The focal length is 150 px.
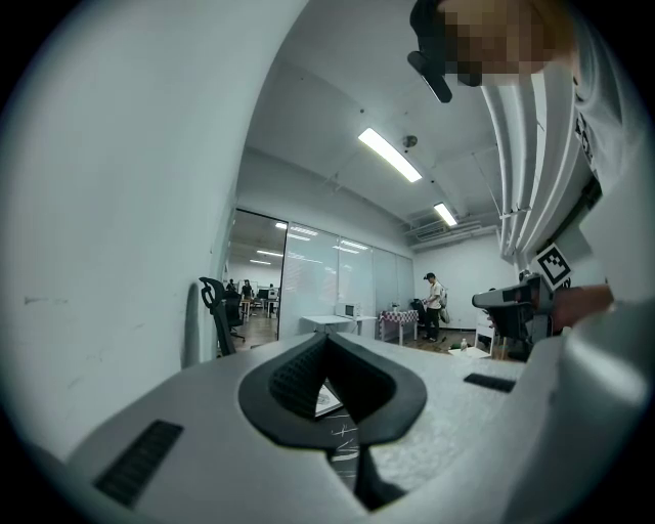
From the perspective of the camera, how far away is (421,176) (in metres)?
1.92

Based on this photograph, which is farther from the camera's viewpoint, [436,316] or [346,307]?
[436,316]

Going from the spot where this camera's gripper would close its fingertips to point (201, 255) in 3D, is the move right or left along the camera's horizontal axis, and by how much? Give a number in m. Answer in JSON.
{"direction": "left", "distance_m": 0.808}

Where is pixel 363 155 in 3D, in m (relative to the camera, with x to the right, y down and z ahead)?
(0.606, -1.771, 2.266)

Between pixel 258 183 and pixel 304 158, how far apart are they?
0.90 m

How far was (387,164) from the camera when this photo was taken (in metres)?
2.40

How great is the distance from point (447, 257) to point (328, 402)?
17.767ft

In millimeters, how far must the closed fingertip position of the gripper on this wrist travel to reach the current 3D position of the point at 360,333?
2970

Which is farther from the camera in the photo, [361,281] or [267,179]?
[361,281]

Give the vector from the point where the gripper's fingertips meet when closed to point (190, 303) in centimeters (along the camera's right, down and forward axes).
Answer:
(-77.0, 18.8, 56.9)

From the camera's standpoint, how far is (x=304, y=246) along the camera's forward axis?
2.69m

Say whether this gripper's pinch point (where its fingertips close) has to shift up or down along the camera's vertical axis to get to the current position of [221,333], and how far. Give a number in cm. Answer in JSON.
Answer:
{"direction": "down", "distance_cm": 27.9}

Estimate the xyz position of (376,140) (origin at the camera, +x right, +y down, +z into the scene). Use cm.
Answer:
(55.2, -136.9, 146.3)

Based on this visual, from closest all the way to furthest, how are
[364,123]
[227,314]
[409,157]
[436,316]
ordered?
[364,123] < [409,157] < [227,314] < [436,316]

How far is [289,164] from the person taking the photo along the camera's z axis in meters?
2.60

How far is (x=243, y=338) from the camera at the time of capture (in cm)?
283.7

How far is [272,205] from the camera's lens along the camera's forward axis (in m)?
2.42

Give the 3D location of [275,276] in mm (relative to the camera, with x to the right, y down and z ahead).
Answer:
(-1375, 439, 3964)

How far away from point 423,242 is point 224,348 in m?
5.55

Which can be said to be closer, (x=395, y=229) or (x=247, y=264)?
(x=247, y=264)

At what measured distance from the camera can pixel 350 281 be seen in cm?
317.0

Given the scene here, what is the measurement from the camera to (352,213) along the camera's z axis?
3506mm

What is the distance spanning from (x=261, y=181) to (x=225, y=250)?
1331 millimetres

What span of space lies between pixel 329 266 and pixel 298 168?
201.8cm

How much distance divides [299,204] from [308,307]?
186.4 cm

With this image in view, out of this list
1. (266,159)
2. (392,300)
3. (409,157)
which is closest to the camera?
(409,157)

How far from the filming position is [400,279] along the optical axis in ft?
14.09
